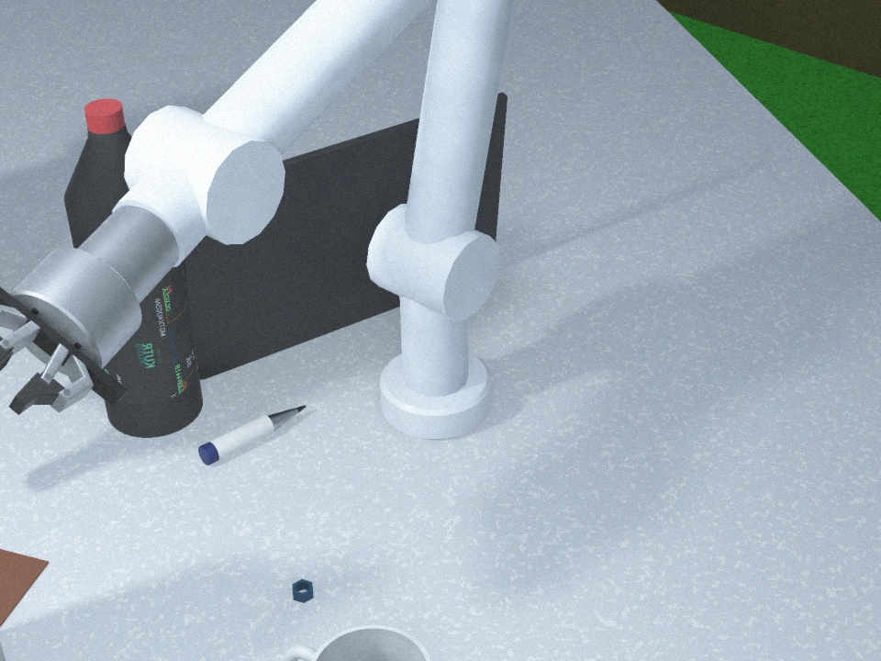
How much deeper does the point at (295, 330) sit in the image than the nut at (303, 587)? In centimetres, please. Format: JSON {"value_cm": 24}
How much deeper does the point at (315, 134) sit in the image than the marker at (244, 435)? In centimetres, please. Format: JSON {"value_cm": 47}
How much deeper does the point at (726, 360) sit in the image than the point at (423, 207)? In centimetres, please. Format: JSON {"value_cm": 19}
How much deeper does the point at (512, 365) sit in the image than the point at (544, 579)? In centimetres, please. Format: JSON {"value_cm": 22}
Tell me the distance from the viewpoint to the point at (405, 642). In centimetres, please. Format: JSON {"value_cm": 97}
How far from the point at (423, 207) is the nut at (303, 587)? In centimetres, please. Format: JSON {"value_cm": 32}
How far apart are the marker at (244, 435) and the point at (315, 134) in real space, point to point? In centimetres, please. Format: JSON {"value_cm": 58}
